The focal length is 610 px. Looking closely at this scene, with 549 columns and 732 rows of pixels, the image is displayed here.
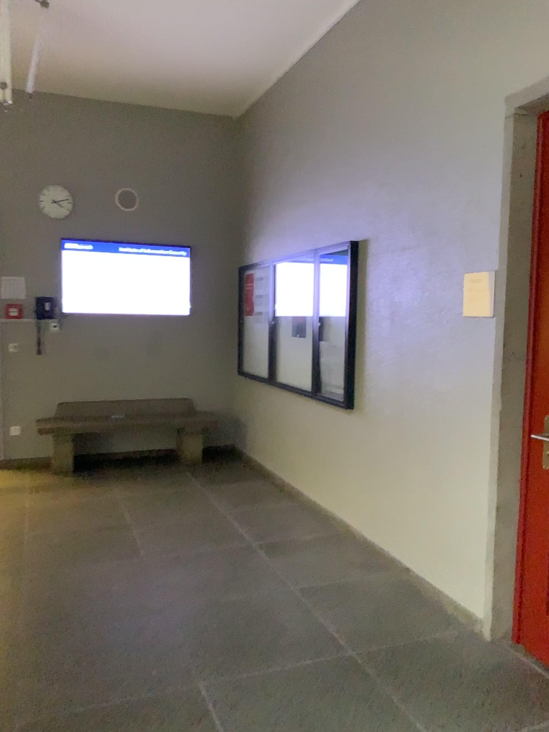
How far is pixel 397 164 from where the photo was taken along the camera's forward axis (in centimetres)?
353

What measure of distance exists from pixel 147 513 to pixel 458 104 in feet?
11.1

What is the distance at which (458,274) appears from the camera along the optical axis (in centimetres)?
305

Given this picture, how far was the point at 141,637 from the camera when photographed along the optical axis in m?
2.83

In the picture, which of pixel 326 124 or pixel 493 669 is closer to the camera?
pixel 493 669

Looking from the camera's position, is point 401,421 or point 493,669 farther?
point 401,421

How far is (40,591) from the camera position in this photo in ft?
10.7

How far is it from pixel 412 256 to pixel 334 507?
6.25 feet

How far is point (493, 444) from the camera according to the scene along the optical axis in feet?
9.12

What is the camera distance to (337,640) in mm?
2845

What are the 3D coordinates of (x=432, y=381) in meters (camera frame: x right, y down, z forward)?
(0.84, 0.08, 3.26)

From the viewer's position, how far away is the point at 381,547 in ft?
12.4

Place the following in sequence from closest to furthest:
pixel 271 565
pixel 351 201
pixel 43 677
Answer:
pixel 43 677, pixel 271 565, pixel 351 201

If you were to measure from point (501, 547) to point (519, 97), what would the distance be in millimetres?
1967

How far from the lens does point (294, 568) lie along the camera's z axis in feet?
11.9

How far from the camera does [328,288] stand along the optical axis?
4404 mm

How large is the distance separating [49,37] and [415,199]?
2.60 metres

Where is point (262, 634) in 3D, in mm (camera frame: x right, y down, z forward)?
(-56, 1255, 2883)

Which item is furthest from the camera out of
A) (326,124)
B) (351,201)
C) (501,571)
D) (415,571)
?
(326,124)

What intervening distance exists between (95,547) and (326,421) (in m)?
1.80

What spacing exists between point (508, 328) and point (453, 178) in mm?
862

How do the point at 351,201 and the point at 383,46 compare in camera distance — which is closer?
the point at 383,46

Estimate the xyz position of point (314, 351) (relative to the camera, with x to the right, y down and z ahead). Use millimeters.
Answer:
(301, -106, 4617)
